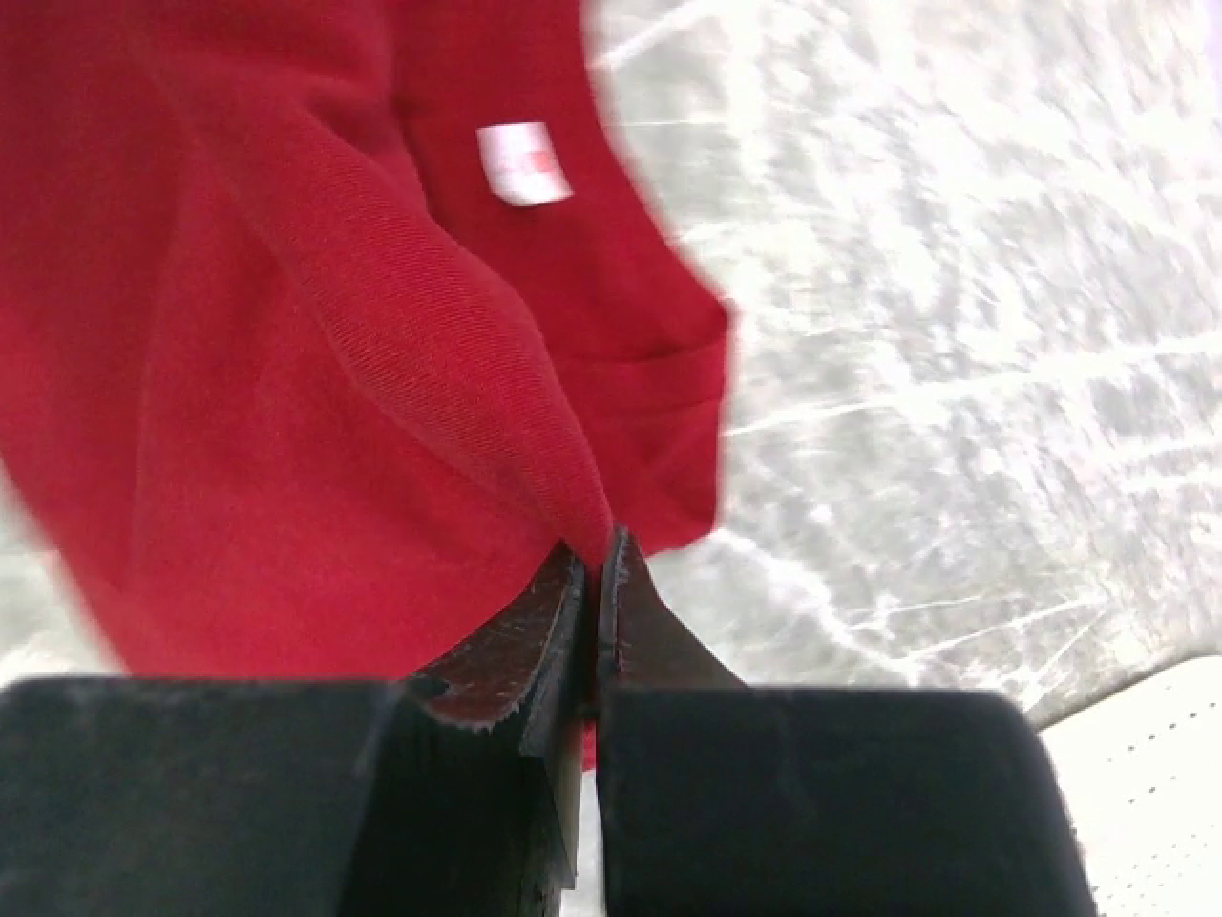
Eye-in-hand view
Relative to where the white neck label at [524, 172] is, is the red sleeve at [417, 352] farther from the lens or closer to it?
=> closer
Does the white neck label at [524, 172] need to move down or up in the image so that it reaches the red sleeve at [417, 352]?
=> down
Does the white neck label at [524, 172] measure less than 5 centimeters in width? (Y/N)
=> Y.
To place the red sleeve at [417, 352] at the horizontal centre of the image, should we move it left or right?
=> right
